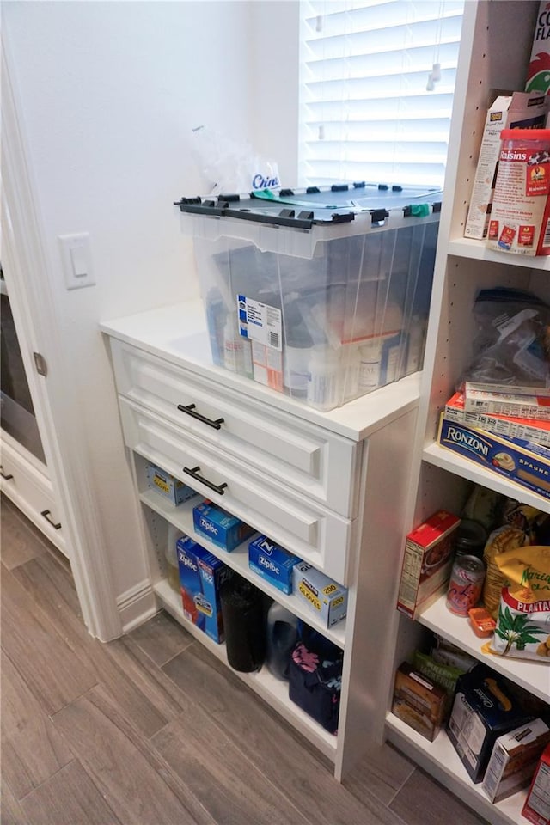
Operator: Actual length of the blue ziploc box at (202,587), please. [metres]
Robot: About 0.28 meters
Operator: Give me a length estimate for the cereal box at (426,563). [metres]
Robot: About 0.22 meters
Operator: The blue ziploc box at (202,587): how wide, in metres?
Robot: About 0.14 meters
Operator: Actual length of the black bag on shelf at (317,679), please. [metres]
Robot: About 0.24 meters
Operator: Which has more distance from the camera: the white plastic bag at (232,164) or the cereal box at (426,563)?
Robot: The white plastic bag
Operator: Estimate how far from the lens the black bag on shelf at (317,679) is. [metres]
Robot: About 1.55 meters
Operator: What's the z-distance of the blue ziploc box at (202,587) from the camera, in metres?
Robot: About 1.79 meters
